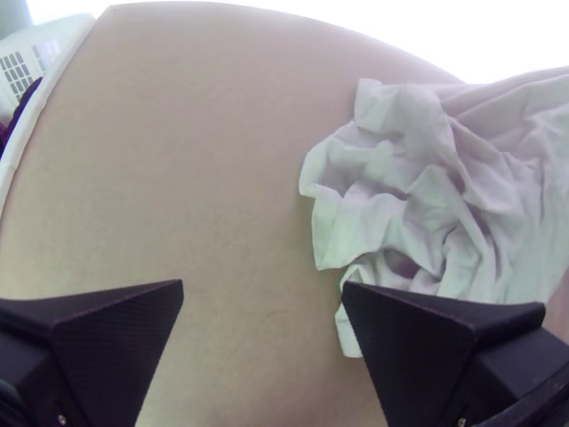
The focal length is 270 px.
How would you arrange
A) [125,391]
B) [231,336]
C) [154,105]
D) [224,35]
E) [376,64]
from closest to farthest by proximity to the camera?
1. [125,391]
2. [231,336]
3. [154,105]
4. [224,35]
5. [376,64]

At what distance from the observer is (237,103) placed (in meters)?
0.29

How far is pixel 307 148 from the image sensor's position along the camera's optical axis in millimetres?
292

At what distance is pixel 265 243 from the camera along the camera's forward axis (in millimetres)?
243

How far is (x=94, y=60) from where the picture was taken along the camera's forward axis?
10.48 inches

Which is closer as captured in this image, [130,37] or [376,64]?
[130,37]

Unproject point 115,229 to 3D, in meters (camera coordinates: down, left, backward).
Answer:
(0.014, 0.149, -0.209)

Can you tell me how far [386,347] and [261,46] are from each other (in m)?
0.39

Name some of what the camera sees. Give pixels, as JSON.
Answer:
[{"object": "crumpled cloth", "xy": [446, 190]}]

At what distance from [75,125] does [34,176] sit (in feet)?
0.25

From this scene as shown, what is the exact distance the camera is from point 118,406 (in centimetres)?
5.2

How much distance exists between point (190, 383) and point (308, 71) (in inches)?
15.30

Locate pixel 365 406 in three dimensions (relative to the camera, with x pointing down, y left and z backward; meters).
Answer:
(0.187, -0.084, -0.211)

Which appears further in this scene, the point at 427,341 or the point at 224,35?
the point at 224,35

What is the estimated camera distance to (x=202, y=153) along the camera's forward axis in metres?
0.26

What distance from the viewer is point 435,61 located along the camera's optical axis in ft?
1.67

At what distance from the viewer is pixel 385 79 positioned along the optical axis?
1.272ft

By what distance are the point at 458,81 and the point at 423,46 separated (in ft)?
0.38
